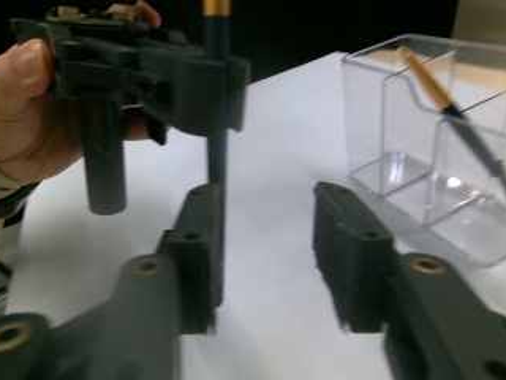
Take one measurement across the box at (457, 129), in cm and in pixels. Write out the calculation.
True size ≈ 12.9 cm
Edge pixels: (457, 41), (457, 247)
Size in pixels = 247 - 41 = 206 px
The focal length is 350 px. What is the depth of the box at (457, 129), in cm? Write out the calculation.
Depth = focal length * true size / size in pixels = 350 * 12.9 / 206 = 21.9 cm
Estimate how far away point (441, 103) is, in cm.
17.5
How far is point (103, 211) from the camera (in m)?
0.216
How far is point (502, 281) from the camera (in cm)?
18.9
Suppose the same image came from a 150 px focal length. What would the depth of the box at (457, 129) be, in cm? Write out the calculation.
Depth = focal length * true size / size in pixels = 150 * 12.9 / 206 = 9.4 cm
